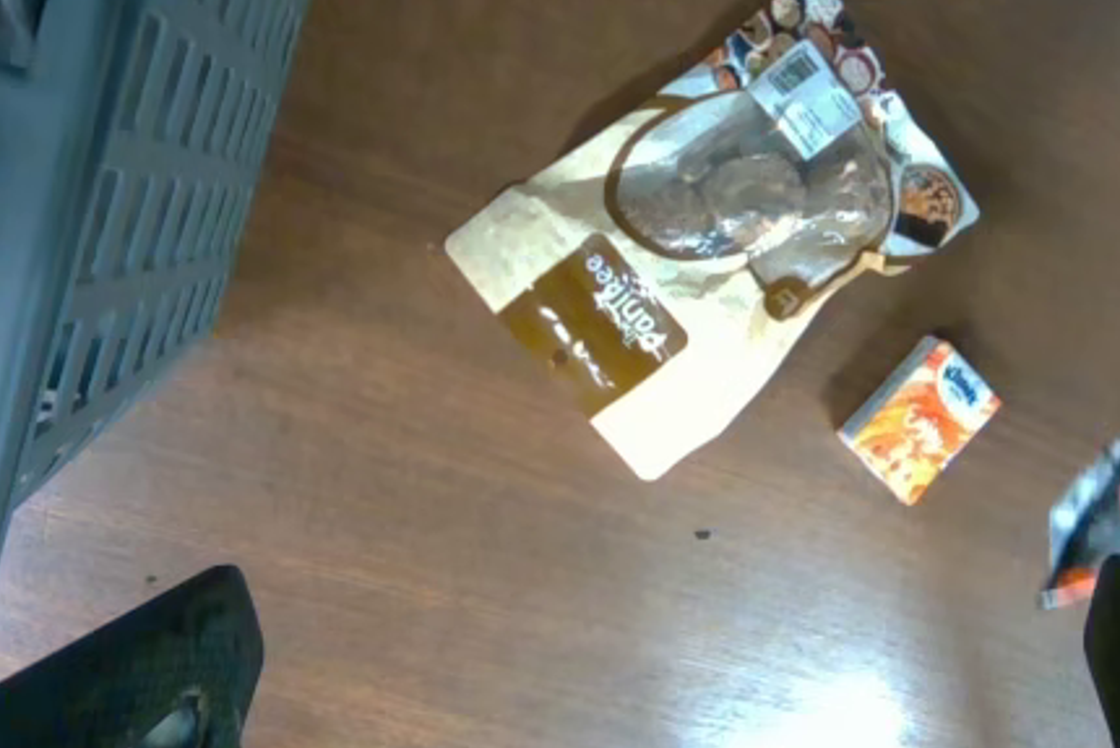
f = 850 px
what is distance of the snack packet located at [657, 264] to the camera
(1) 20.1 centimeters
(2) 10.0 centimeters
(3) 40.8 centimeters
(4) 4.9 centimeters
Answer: 3
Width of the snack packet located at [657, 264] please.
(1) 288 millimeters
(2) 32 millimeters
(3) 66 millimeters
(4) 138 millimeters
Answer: 4
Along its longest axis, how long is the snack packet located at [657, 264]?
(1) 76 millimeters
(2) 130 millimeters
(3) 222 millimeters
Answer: 3
